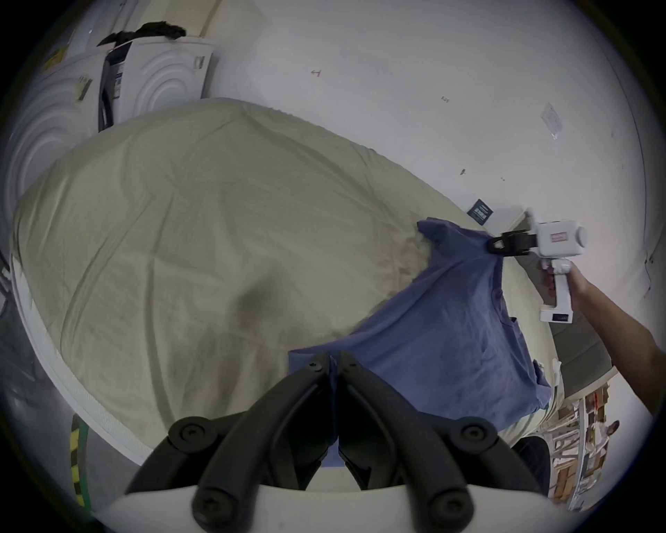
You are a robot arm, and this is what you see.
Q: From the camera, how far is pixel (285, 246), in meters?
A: approx. 0.237 meters
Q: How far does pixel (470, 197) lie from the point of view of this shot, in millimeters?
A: approx. 1018 millimeters
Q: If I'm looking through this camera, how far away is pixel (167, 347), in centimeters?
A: approx. 11.9 centimeters
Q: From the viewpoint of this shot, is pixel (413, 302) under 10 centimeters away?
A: nope
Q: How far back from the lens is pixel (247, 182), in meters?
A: approx. 0.283 meters
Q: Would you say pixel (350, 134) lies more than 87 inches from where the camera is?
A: nope
